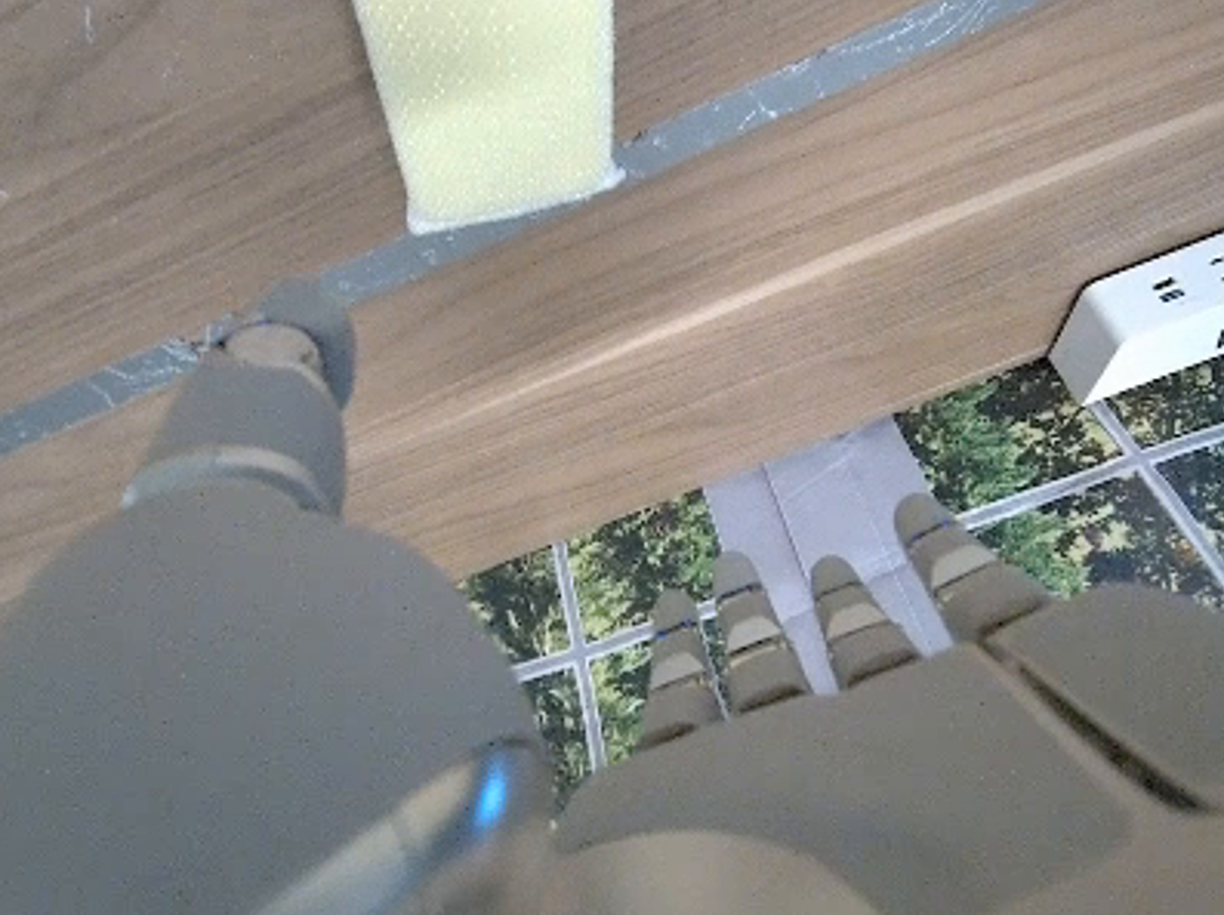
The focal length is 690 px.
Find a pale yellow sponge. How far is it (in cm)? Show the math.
Position in the image: (485, 23)
Opposite edges: (381, 91), (613, 83)
Size in the image = √((613 − 381)² + (91 − 83)²) = 232 px
Real size ≈ 7.3 cm
Depth = focal length × real size ÷ size in the image = 690 × 7.3 ÷ 232 = 21.7 cm
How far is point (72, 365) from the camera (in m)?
0.280
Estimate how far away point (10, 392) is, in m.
0.283
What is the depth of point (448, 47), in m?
0.206
